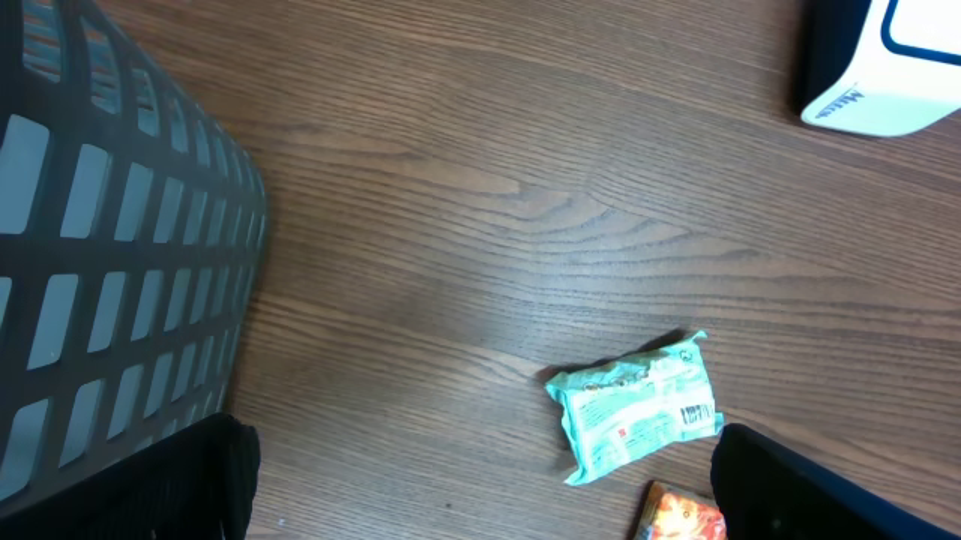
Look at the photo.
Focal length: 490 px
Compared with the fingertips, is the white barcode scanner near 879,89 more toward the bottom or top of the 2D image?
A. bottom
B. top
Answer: B
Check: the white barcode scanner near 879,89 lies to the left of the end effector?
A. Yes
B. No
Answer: B
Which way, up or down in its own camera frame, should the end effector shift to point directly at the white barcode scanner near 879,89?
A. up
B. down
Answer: A
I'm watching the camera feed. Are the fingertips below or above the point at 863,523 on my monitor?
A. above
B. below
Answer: A
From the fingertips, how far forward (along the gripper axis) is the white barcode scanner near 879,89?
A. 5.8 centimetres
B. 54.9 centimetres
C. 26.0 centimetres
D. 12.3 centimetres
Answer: C
